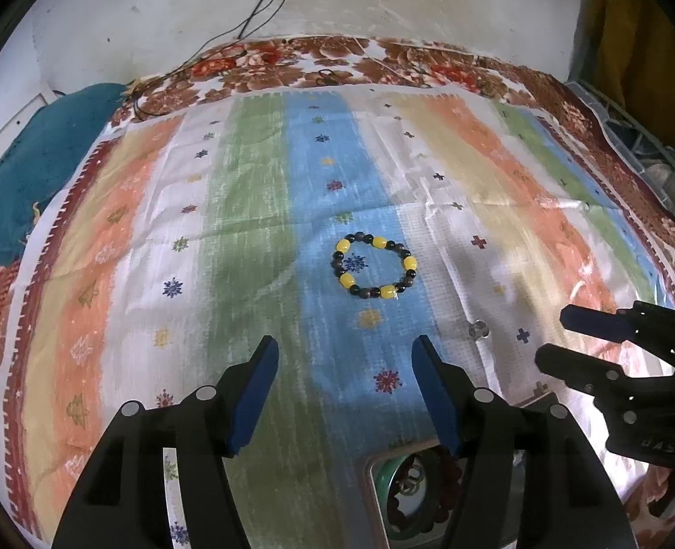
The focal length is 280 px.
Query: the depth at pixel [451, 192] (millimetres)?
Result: That's 323 mm.
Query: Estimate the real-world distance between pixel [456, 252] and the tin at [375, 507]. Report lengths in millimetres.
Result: Somewhere around 247 mm.
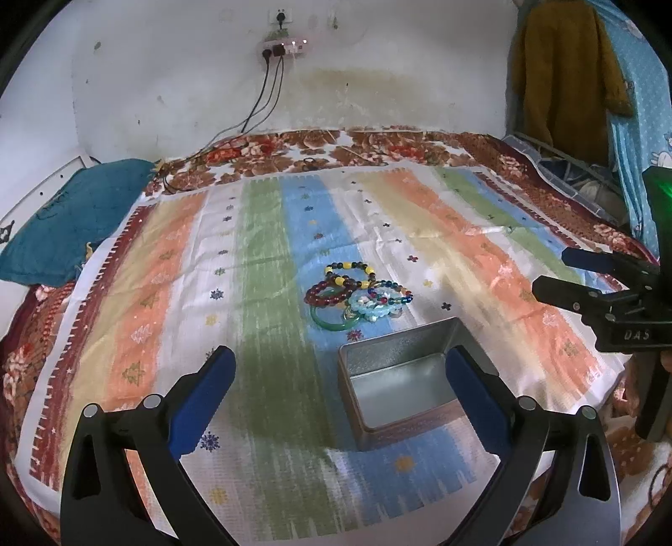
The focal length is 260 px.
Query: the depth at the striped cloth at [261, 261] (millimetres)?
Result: That's 441 mm.
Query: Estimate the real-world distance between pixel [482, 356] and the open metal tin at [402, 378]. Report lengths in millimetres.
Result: Somewhere around 97 mm.
